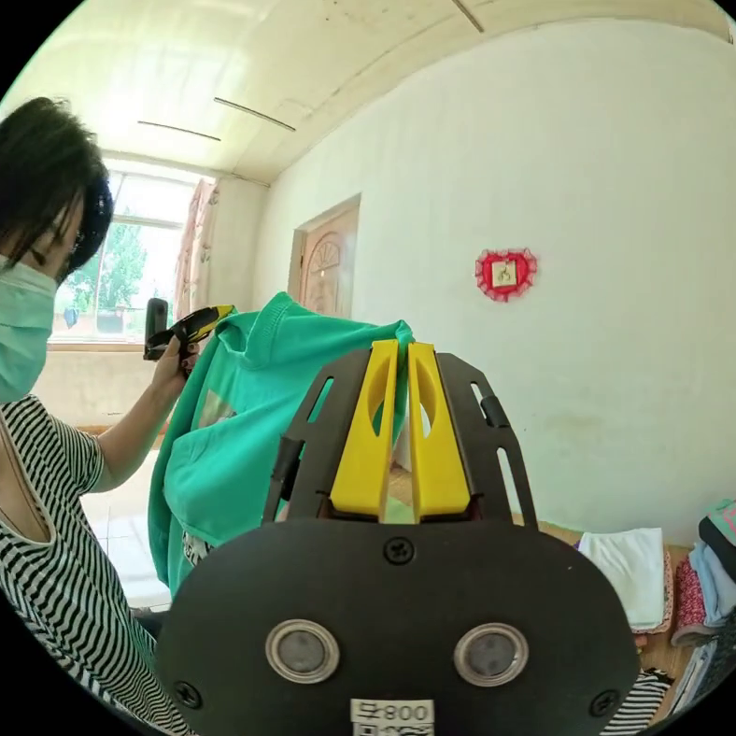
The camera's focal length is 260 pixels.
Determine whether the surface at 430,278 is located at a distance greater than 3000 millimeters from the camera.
nope
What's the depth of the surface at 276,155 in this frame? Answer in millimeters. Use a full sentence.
The estimated depth of the surface at 276,155 from the camera is 2446 millimeters.
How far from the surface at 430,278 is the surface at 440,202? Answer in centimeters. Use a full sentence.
Measured point to point, the surface at 440,202 and the surface at 430,278 are 45.4 centimeters apart.
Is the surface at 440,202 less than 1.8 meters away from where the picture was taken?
yep
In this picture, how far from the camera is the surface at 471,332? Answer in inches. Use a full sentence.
The distance between the lens and the surface at 471,332 is 46.7 inches.
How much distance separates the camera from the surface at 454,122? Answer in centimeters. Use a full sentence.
The surface at 454,122 appears at a camera distance of 108.6 centimeters.
